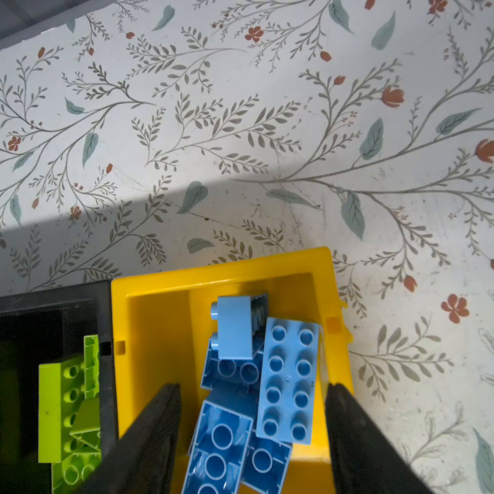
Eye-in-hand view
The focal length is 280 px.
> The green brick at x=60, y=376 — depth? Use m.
Looks like 0.203 m.
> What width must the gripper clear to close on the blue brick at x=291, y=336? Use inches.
I'd put it at 1.2 in.
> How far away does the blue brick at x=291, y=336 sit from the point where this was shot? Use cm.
Roughly 16.6 cm from the viewpoint.
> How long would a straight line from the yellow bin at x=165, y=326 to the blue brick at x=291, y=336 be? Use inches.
Close to 3.2 in.
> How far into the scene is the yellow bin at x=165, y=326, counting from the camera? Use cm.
It's 18.2 cm away.
